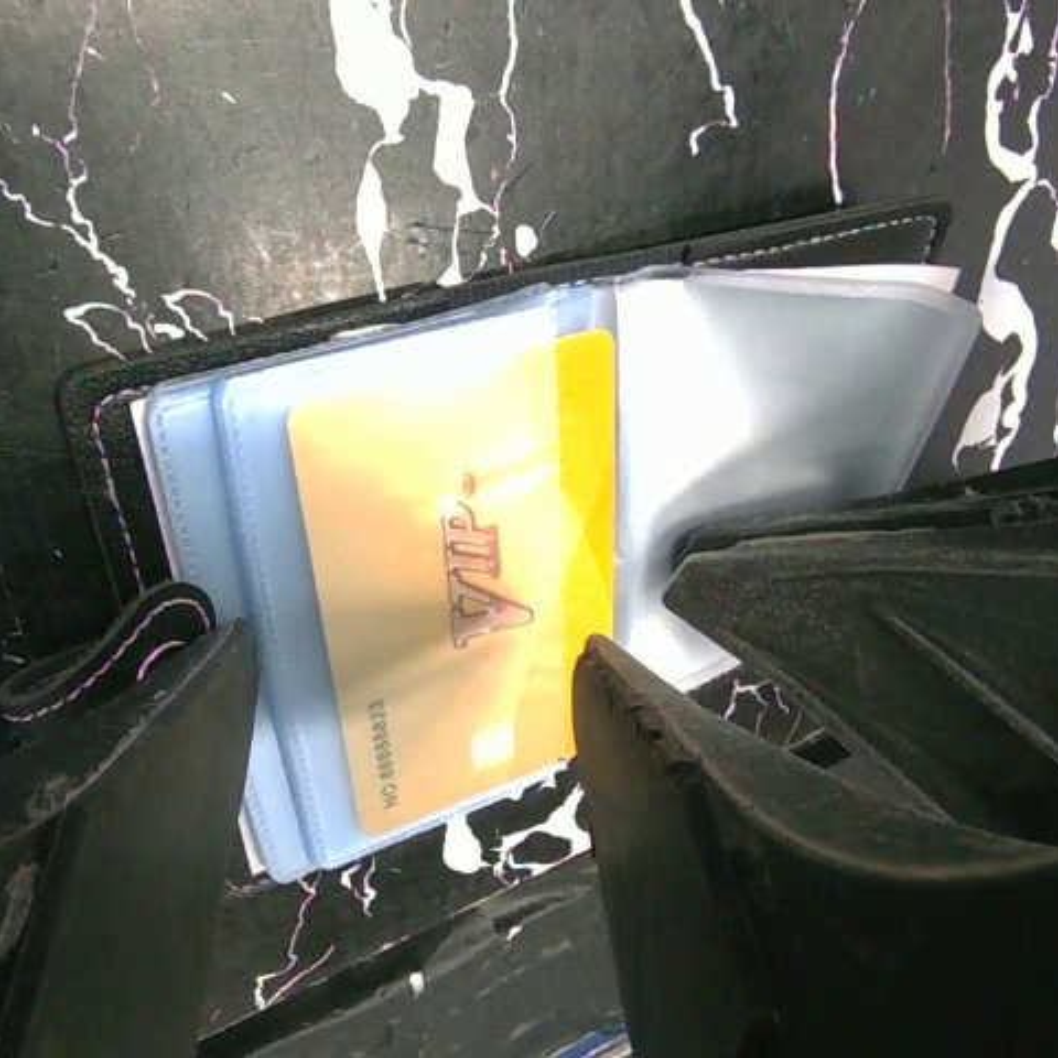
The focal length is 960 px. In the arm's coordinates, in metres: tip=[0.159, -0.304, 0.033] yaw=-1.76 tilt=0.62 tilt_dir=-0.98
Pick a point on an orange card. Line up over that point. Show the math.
Orange card: at (450, 598)
Spot straight below the gripper: (385, 631)
Error right in the picture ≈ 0.013 m
Error up in the picture ≈ 0.003 m
Picture right, in the arm's axes = (cos(yaw), sin(yaw)) = (cos(-1.76), sin(-1.76)) = (-0.188, -0.982)
Picture up, in the arm's axes = (-sin(yaw), cos(yaw)) = (0.982, -0.188)
Move = error right × picture right + error up × picture up = 0.013 × (-0.188, -0.982) + 0.003 × (0.982, -0.188) = (0.001, -0.013) m
Target = tip + move = (0.159, -0.304) + (0.001, -0.013) = (0.160, -0.317) m
Distance to move = √(0.001² + (-0.013)²) = 0.013 m
Lined up before the move (within 0.02 m)? 0.013 < 0.02, so yes
